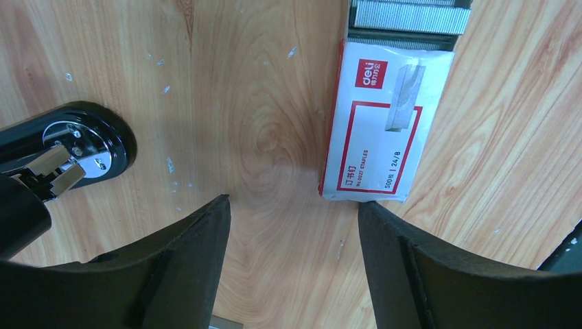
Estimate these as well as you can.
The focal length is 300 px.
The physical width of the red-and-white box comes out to 4 cm.
